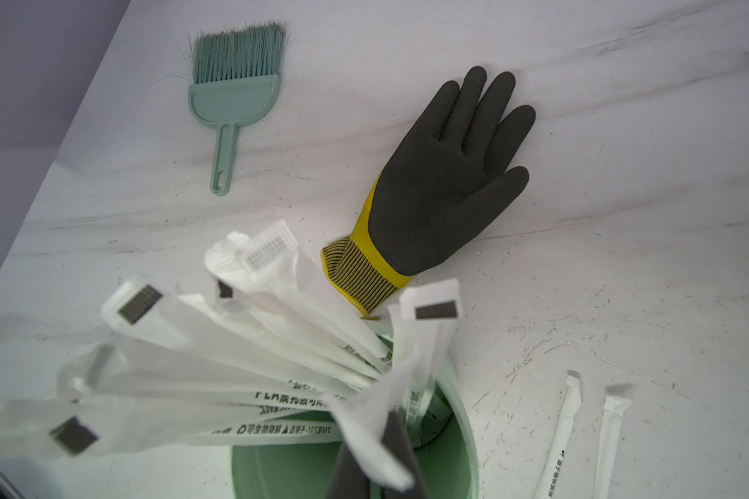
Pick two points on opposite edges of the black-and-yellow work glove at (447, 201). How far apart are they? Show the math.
Real span: about 10.5 cm
Edge pixels: (390, 159), (484, 228)
Span in the image = sqrt((484 - 390)^2 + (228 - 159)^2) = 117 px
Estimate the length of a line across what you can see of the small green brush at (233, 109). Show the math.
Real span: about 18.5 cm
Edge pixels: (229, 189), (238, 30)
Span in the image = sqrt((238 - 229)^2 + (189 - 30)^2) = 159 px
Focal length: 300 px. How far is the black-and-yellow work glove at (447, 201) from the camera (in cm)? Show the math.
Distance = focal length * real span / span in the image = 300 * 10.5 / 117 = 26.9 cm
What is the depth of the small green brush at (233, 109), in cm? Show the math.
Distance = focal length * real span / span in the image = 300 * 18.5 / 159 = 34.9 cm
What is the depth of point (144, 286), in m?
0.075
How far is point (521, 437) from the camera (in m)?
0.243
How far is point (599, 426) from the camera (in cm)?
23.3
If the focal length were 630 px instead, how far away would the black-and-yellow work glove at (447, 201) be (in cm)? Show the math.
Distance = focal length * real span / span in the image = 630 * 10.5 / 117 = 56.5 cm
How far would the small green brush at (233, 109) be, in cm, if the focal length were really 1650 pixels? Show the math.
Distance = focal length * real span / span in the image = 1650 * 18.5 / 159 = 192.0 cm
